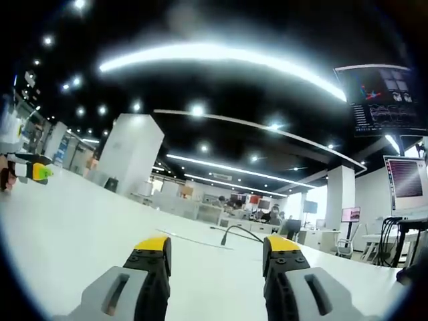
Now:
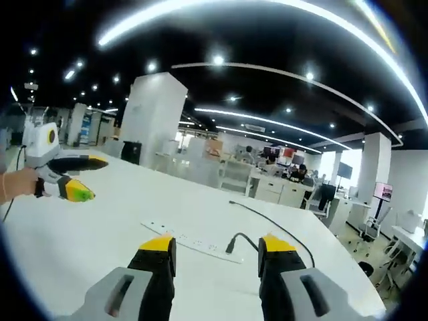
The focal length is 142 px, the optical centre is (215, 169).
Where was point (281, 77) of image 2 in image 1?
[250, 129]
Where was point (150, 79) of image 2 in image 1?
[133, 118]
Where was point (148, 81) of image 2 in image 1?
[131, 119]
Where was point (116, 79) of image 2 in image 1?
[102, 110]
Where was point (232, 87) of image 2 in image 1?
[204, 137]
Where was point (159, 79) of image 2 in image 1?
[141, 120]
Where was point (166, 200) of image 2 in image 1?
[164, 221]
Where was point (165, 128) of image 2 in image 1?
[140, 169]
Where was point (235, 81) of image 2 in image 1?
[208, 132]
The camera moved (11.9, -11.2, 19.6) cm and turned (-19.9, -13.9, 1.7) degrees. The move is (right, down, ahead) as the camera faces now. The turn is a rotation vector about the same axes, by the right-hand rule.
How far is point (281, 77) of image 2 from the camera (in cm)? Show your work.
Match in image 1: (250, 129)
Lens distortion: too large to triangulate
Depth by eye ~ 229.9 cm
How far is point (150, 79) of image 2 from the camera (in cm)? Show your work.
Match in image 1: (133, 118)
Lens distortion: too large to triangulate
Depth by eye ~ 241.2 cm
